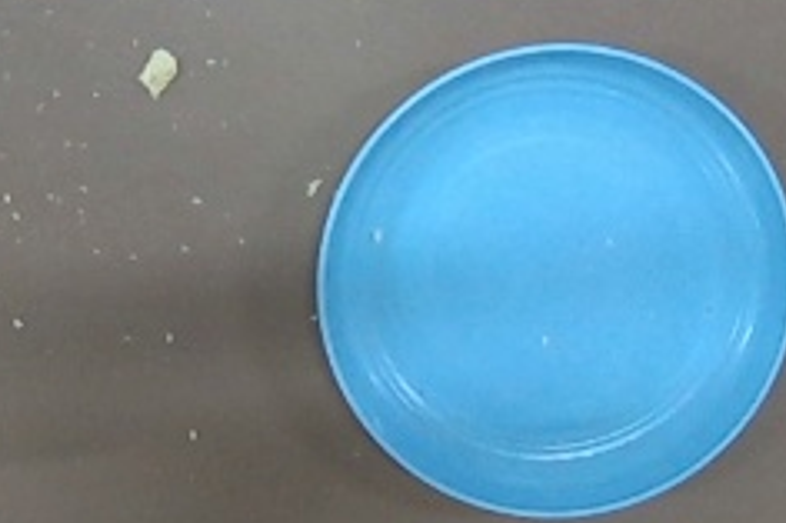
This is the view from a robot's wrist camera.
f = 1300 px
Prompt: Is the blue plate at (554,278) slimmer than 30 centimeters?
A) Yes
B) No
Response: A

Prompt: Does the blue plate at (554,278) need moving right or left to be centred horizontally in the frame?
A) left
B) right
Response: A

